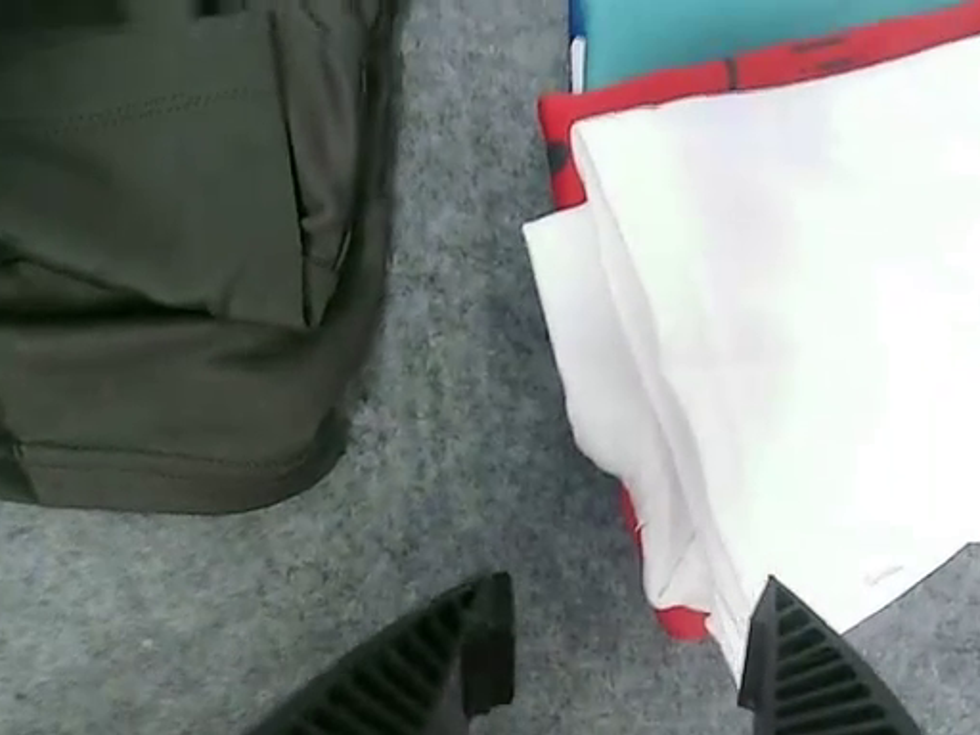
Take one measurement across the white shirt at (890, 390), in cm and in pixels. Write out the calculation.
True size ≈ 13.3 cm
Endpoints: (816, 78), (933, 570)
Size in pixels = √((933 − 816)² + (570 − 78)²) = 506 px
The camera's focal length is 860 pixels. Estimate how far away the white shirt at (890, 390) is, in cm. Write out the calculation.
Distance from the camera = focal length × true size ÷ size in pixels = 860 × 13.3 ÷ 506 = 22.6 cm
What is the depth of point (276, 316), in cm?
21.9
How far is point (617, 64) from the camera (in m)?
0.233
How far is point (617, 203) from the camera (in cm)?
20.0
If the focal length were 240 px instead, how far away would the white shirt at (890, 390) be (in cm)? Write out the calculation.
Distance from the camera = focal length × true size ÷ size in pixels = 240 × 13.3 ÷ 506 = 6.3 cm
